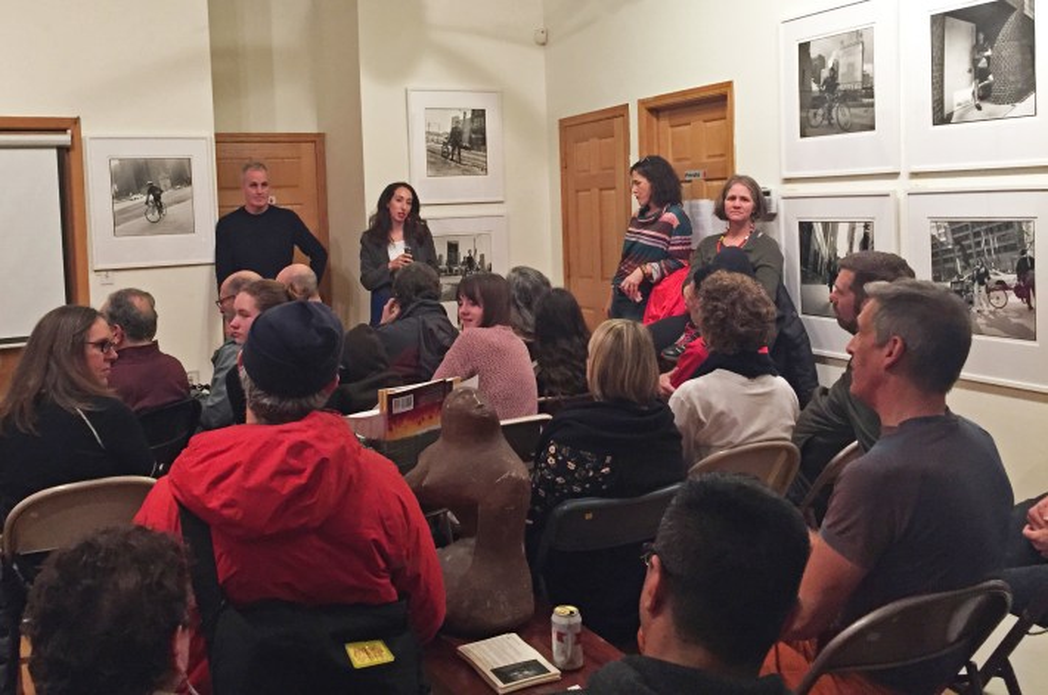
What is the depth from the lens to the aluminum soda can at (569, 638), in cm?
243.6
